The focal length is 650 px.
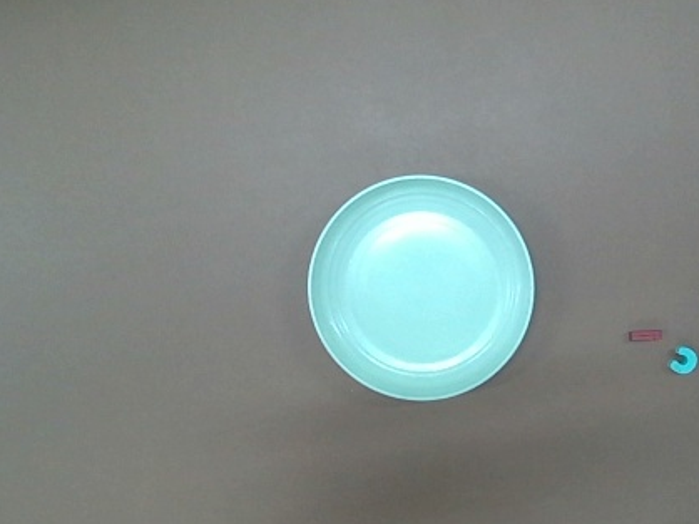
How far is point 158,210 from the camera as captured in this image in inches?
24.23

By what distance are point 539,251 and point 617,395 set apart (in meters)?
0.152

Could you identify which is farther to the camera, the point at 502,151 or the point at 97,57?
the point at 97,57

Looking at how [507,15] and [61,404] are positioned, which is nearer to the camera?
[507,15]

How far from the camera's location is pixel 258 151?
60.1 centimetres

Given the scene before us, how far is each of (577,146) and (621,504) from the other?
334 mm

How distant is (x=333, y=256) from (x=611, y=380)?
277mm

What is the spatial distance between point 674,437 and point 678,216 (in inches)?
8.02

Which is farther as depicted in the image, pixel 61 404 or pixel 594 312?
pixel 61 404

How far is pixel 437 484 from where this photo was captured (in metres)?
0.590

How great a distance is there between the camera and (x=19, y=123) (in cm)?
63.0

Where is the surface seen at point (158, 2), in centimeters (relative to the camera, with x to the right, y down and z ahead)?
(-16.5, -22.5, 60.8)

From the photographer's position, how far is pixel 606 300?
56.4cm

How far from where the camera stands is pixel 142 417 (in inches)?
24.65

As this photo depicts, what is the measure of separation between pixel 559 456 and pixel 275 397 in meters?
0.271

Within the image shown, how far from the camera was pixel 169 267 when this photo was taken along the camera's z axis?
0.616m

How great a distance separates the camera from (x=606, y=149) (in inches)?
22.03

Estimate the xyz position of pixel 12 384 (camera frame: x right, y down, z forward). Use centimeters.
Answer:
(-31.6, 11.7, 64.2)

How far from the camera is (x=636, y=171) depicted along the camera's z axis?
0.557m

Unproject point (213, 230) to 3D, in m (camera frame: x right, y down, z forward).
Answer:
(-0.121, -0.027, 0.610)

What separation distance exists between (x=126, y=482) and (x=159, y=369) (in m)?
0.118
